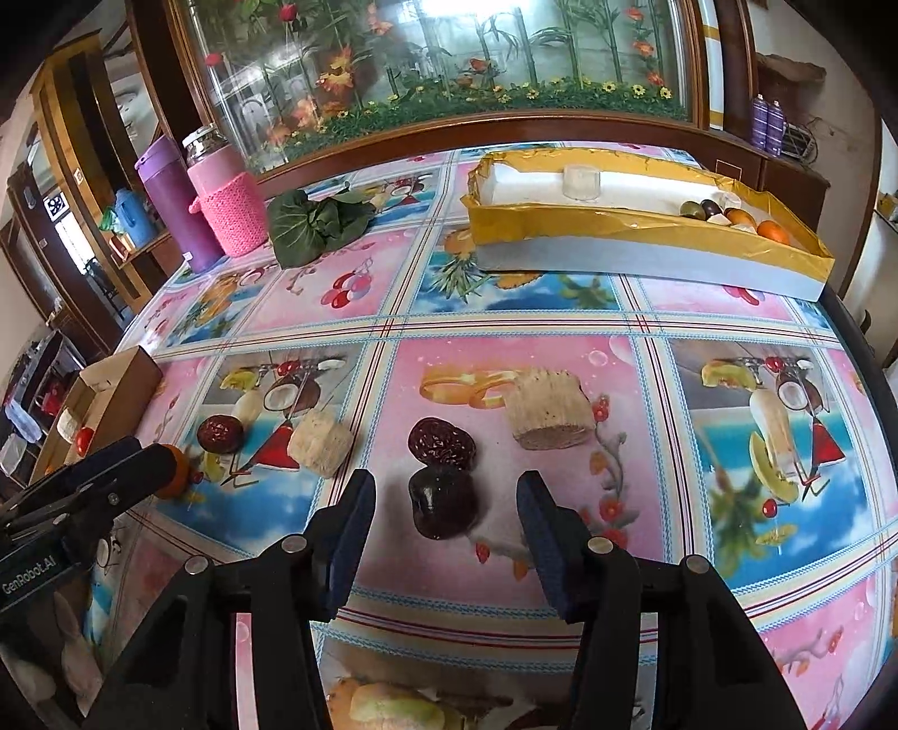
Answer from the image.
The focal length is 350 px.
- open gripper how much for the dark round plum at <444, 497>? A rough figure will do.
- about 2 cm
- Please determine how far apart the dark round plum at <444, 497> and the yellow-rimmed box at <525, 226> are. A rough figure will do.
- about 15 cm
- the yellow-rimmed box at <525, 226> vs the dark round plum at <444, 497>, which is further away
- the yellow-rimmed box
